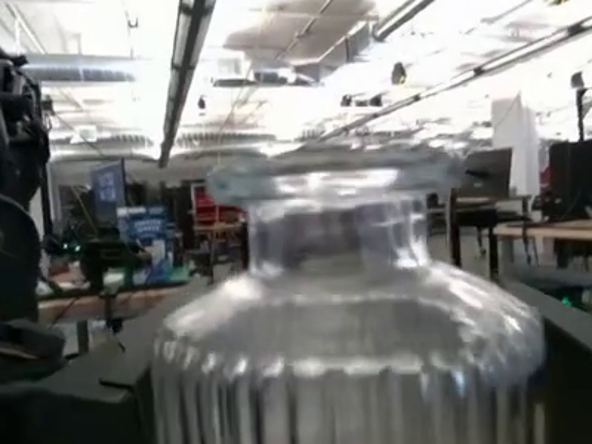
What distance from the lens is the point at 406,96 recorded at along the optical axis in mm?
4902

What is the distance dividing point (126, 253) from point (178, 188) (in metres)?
3.08

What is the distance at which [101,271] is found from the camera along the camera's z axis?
1.90 meters

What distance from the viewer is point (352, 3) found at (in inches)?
162.49

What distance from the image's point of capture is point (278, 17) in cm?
434.4

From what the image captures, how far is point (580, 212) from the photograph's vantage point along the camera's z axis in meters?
3.14

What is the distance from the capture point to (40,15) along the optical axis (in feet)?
13.58

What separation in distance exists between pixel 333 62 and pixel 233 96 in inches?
43.07

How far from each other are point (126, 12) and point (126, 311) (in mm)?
3295

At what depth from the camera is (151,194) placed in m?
4.90

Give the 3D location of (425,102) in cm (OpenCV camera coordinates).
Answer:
(132.0, -121.2, 485.8)

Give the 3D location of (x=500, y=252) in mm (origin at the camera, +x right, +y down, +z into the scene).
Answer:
(1493, 221, 3446)

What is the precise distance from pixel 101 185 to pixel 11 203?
10.668 feet

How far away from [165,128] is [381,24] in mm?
2372

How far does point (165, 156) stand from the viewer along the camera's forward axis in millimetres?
5078

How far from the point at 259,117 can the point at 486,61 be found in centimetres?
232.0

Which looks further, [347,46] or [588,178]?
[347,46]

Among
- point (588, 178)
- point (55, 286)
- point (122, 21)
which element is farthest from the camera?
point (122, 21)

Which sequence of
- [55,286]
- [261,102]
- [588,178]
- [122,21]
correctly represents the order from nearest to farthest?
1. [55,286]
2. [588,178]
3. [122,21]
4. [261,102]

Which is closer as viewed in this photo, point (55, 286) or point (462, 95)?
point (55, 286)

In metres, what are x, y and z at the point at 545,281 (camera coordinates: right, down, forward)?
(1.460, 0.351, 2.757)

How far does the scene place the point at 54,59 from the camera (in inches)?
181.33

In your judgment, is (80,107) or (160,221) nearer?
(160,221)
